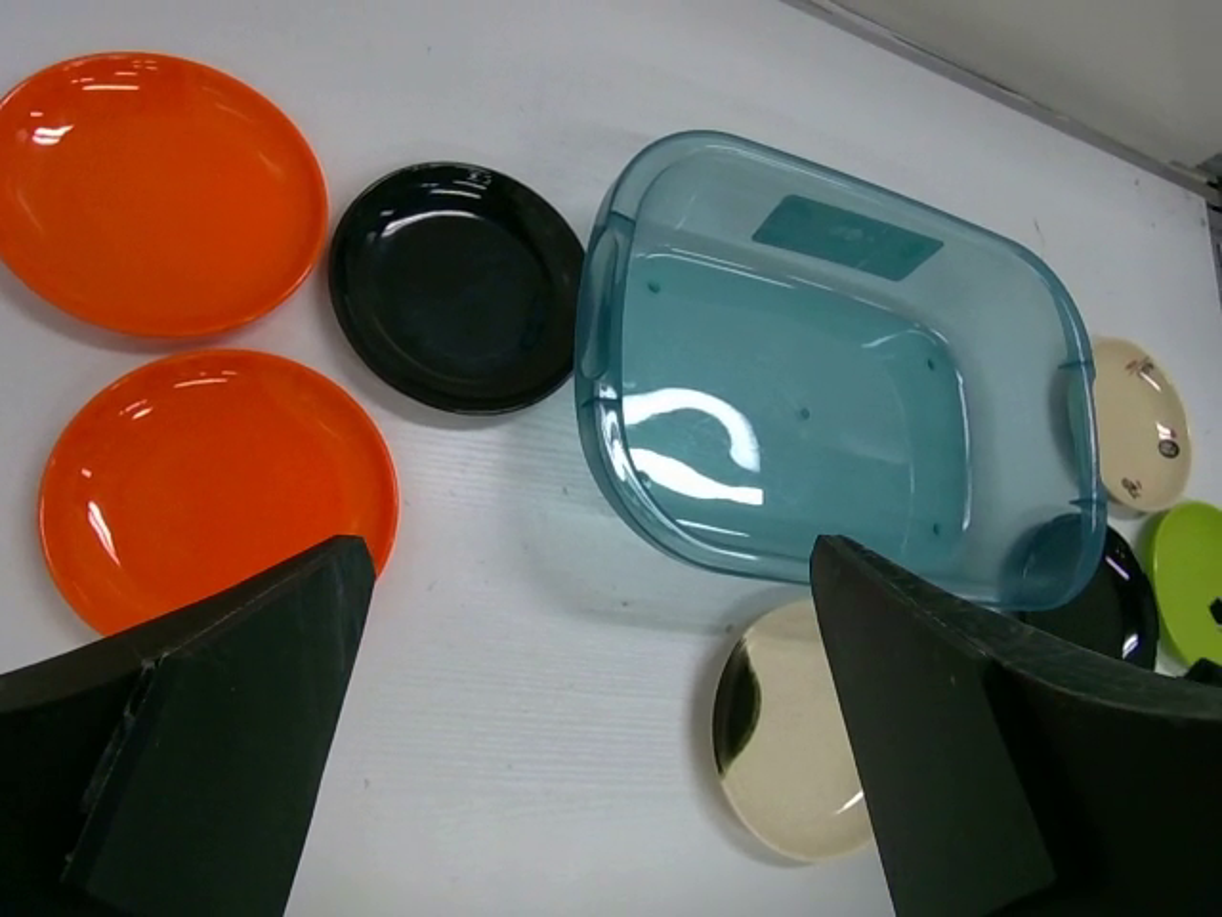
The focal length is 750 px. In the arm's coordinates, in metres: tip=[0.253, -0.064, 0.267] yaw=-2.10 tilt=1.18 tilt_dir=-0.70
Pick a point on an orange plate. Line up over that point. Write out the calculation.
Orange plate: at (163, 195)
Spot straight below the gripper: (413, 620)
Error right in the picture ≈ -0.139 m
Error up in the picture ≈ 0.205 m
Picture right, in the arm's axes = (cos(yaw), sin(yaw)) = (cos(-2.10), sin(-2.10)) = (-0.505, -0.863)
Picture up, in the arm's axes = (-sin(yaw), cos(yaw)) = (0.863, -0.505)
Move = error right × picture right + error up × picture up = -0.139 × (-0.505, -0.863) + 0.205 × (0.863, -0.505) = (0.247, 0.016) m
Goal = tip + move = (0.253, -0.064) + (0.247, 0.016) = (0.500, -0.048) m
Distance to move = √(0.247² + 0.016²) = 0.248 m
Lined up before moving (within 0.02 m)? 0.248 ≥ 0.02, so no
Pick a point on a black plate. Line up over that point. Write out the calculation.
Black plate: at (455, 266)
Spot straight below the gripper: (413, 620)
Error right in the picture ≈ 0.010 m
Error up in the picture ≈ 0.196 m
Picture right, in the arm's axes = (cos(yaw), sin(yaw)) = (cos(-2.10), sin(-2.10)) = (-0.505, -0.863)
Picture up, in the arm's axes = (-sin(yaw), cos(yaw)) = (0.863, -0.505)
Move = error right × picture right + error up × picture up = 0.010 × (-0.505, -0.863) + 0.196 × (0.863, -0.505) = (0.164, -0.108) m
Goal = tip + move = (0.253, -0.064) + (0.164, -0.108) = (0.417, -0.172) m
Distance to move = √(0.164² + (-0.108)²) = 0.196 m
Lined up before moving (within 0.02 m)? 0.196 ≥ 0.02, so no
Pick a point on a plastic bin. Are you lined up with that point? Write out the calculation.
Plastic bin: at (816, 354)
Spot straight below the gripper: (413, 620)
Error right in the picture ≈ 0.262 m
Error up in the picture ≈ 0.187 m
Picture right, in the arm's axes = (cos(yaw), sin(yaw)) = (cos(-2.10), sin(-2.10)) = (-0.505, -0.863)
Picture up, in the arm's axes = (-sin(yaw), cos(yaw)) = (0.863, -0.505)
Move = error right × picture right + error up × picture up = 0.262 × (-0.505, -0.863) + 0.187 × (0.863, -0.505) = (0.029, -0.321) m
Goal = tip + move = (0.253, -0.064) + (0.029, -0.321) = (0.282, -0.385) m
Distance to move = √(0.029² + (-0.321)²) = 0.322 m
Lined up (within 0.02 m)? 0.322 ≥ 0.02, so no
